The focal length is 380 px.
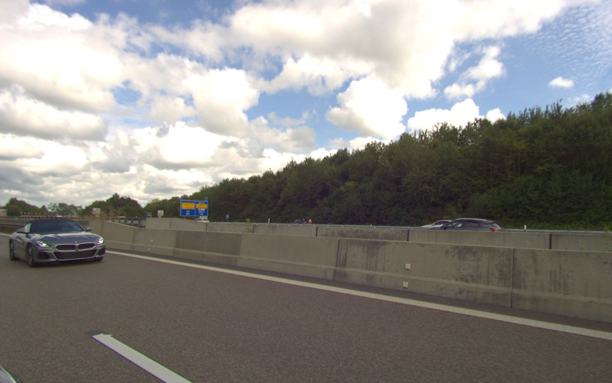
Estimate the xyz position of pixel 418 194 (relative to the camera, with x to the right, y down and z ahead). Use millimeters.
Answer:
(17950, 555, 59148)

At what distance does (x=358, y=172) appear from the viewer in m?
78.2

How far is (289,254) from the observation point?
29.6 ft

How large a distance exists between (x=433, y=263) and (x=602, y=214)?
1707 inches

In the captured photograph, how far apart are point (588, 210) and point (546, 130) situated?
14.5 m

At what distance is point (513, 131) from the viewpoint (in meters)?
53.5

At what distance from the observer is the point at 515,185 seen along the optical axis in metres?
46.1

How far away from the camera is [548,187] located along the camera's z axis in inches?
1714

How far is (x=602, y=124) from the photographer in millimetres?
43900

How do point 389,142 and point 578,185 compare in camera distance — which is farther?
point 389,142

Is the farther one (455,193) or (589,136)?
(455,193)

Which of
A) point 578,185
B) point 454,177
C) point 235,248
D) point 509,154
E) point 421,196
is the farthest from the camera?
point 421,196

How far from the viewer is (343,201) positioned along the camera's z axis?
71.3 metres

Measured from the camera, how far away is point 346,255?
783 centimetres

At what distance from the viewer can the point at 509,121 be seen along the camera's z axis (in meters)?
58.1

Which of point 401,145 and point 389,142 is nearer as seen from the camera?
point 401,145

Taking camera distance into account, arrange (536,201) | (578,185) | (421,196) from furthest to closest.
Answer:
(421,196), (536,201), (578,185)

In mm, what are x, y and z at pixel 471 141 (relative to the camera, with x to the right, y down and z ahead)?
(28148, -8181, 63063)

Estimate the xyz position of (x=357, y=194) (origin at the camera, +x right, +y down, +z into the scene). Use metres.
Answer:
(9.83, 0.58, 70.38)

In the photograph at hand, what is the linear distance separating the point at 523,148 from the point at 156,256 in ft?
164

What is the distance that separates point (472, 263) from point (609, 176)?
49596mm

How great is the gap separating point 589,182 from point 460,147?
22.0 metres

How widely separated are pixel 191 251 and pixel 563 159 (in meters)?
49.3
